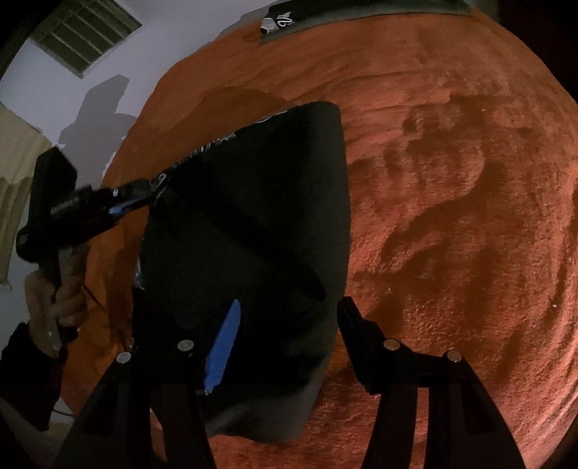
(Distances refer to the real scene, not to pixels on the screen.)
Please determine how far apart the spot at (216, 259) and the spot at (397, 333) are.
16.0 centimetres
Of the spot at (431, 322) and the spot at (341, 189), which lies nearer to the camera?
The spot at (431, 322)
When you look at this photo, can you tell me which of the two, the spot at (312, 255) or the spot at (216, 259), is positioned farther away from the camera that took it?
The spot at (216, 259)
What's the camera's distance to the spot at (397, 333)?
13.2 centimetres
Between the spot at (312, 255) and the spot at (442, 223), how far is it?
10.3 centimetres
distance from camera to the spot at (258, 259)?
17.6 centimetres
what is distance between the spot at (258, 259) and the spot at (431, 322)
14.0 centimetres
